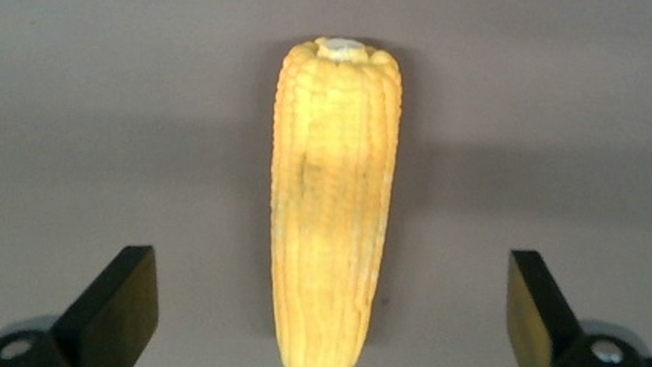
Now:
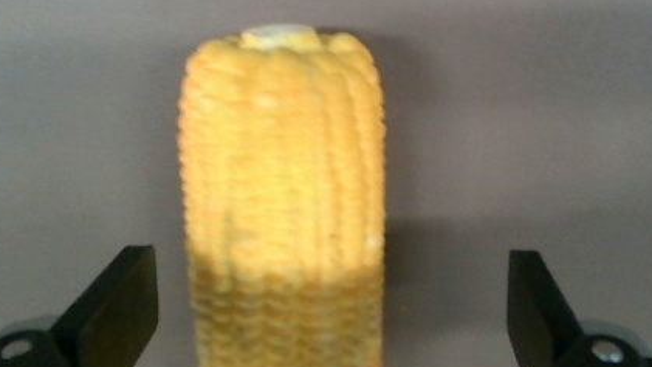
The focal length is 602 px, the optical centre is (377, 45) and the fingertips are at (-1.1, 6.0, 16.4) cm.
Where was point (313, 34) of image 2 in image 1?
[363, 50]
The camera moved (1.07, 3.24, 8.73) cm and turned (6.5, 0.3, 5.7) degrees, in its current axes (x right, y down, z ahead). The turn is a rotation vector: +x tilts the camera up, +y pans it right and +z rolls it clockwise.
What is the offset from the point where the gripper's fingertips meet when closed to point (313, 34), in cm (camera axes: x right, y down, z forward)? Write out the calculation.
Same point in image 1: (363, 50)
Lens distortion: small
Without the rotation = (363, 50) rotated by (-6.5, -0.3, -5.7) degrees = (364, 120)
Parallax in y = 120 - 34 = 86 px
Pixels from centre = 120 - 45 = 75 px
Depth = (focal length × move down - pixels from centre × move ahead) / parallax = (602 × 3.24 - 75 × 8.73) / 86 = (1950.48 - 654.75) / 86 = 1295.73 / 86 = 15.1 cm
Right of the camera = (x - centre x) × depth / focal length = (313 - 377) × 15.1 / 602 = -1.6 cm
Down from the camera = (y - centre y) × depth / focal length = (34 - 45) × 15.1 / 602 = -0.3 cm
From the fingertips = (right, down, depth) - fingertips = (-1.6, -0.3, 15.1) - (-1.1, 6.0, 16.4) = (-0.5, -6.3, -1.3) cm
Would closing now pinch that exact spot? no
